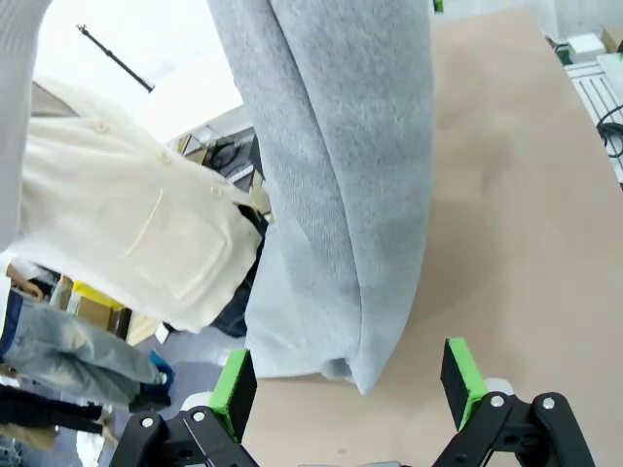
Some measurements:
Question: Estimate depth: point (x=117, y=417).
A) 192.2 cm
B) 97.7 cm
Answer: A

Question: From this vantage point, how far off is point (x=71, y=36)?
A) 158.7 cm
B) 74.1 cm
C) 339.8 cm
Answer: A

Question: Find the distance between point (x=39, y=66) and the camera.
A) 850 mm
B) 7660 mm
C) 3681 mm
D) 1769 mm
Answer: D

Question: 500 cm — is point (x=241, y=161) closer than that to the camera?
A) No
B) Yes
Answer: B

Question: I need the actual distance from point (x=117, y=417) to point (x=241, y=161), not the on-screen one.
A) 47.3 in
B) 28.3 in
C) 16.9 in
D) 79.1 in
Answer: D

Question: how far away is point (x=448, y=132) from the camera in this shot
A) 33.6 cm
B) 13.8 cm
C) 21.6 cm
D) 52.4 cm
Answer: D

